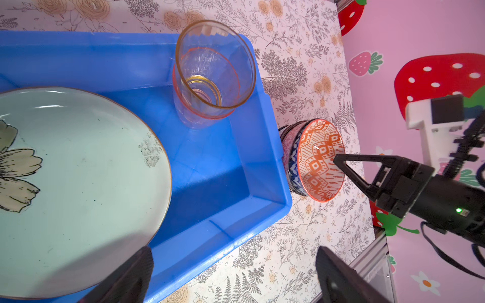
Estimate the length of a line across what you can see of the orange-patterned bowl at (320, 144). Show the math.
True size ≈ 11.8 cm
Opposite edges: (320, 119), (320, 201)
Size in pixels = 201 − 119 = 82 px
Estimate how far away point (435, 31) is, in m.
0.409
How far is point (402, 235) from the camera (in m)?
0.547
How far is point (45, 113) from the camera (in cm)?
17.8
